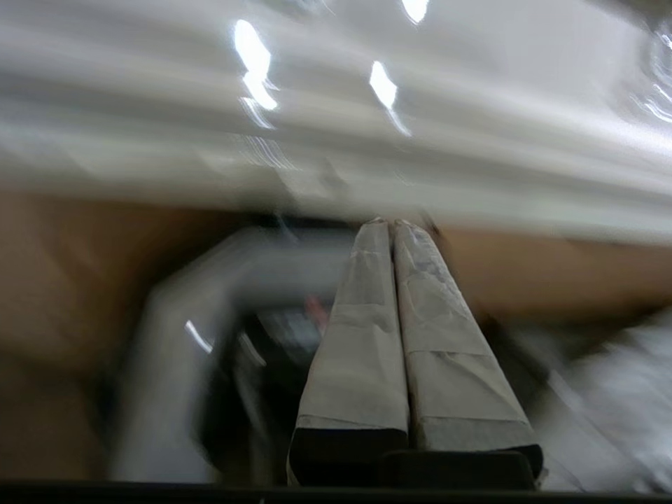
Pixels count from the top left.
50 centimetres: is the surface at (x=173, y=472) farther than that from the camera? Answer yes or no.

Yes

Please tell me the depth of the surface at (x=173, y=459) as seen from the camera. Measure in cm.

67.2 centimetres

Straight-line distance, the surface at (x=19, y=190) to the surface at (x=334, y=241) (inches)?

18.7 inches

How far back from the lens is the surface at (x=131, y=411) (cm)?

63.7 centimetres

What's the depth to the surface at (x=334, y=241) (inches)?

25.4 inches

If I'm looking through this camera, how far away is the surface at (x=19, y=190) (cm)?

68.6 centimetres

